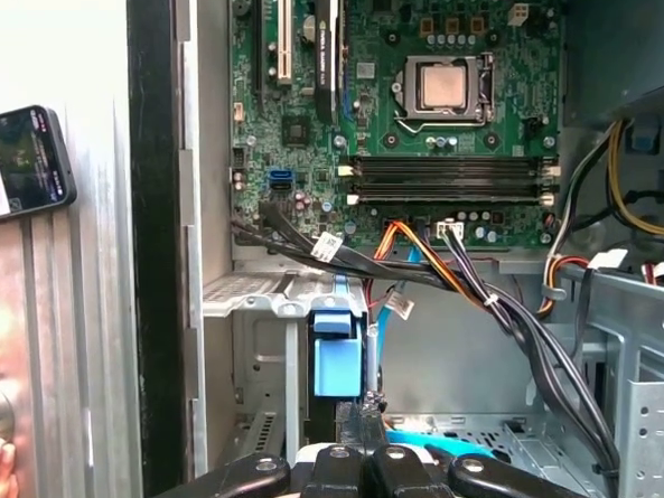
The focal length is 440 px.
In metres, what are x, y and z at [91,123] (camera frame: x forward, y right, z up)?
(0.348, -0.191, 0.100)

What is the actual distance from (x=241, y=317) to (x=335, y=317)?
0.579ft

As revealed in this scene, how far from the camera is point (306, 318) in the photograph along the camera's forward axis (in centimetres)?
20.8

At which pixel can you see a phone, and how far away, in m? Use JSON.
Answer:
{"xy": [11, 163], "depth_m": 0.340}

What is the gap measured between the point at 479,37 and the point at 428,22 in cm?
4.0

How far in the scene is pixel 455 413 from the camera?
1.213 feet

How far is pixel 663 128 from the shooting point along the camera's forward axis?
337 millimetres

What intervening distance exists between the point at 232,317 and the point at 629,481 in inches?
10.67

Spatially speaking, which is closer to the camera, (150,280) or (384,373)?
(150,280)

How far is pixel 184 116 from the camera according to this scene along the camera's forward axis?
0.18 meters

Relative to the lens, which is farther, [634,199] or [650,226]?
[634,199]

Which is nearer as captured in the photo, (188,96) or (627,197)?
(188,96)

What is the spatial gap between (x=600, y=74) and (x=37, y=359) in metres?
0.48

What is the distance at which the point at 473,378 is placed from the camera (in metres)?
0.37

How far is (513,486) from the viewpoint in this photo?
9.9 centimetres

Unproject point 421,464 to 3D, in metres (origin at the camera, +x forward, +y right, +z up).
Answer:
(0.107, 0.022, -0.052)

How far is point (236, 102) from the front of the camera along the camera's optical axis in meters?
0.33

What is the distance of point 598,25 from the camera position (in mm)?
294
